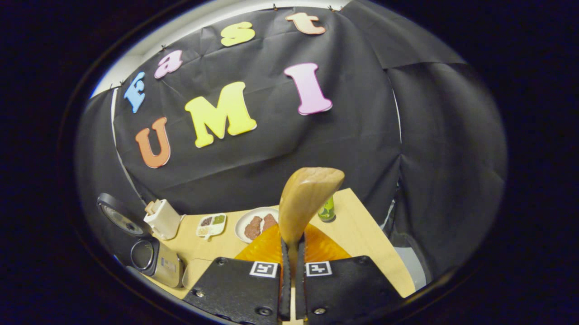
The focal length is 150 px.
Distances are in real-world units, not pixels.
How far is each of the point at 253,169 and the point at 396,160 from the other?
83.7cm

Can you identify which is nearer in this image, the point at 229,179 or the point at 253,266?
the point at 253,266

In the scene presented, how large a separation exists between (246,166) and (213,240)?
445 mm

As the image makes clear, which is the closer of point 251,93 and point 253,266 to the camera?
point 253,266

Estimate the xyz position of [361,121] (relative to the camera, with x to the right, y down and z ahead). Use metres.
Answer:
(0.364, -0.258, 0.650)

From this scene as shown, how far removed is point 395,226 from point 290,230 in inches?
47.33

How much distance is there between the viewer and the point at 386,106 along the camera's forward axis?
1.973ft

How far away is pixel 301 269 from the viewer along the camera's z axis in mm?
65

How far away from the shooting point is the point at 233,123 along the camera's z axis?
2.144 feet

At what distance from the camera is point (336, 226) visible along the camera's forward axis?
43.4 centimetres

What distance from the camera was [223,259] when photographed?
0.205 ft

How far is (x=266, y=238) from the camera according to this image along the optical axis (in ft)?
0.353

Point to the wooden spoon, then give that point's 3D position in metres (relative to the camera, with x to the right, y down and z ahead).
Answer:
(307, 198), at (0.011, 0.024, 0.089)

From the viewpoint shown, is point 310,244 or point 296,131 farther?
point 296,131

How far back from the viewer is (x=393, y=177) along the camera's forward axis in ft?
2.474

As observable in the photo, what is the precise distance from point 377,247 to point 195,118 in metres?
0.990

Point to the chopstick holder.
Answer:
(161, 219)

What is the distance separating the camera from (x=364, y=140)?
682 mm

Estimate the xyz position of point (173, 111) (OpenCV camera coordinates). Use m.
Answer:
(-0.662, -0.349, 0.560)
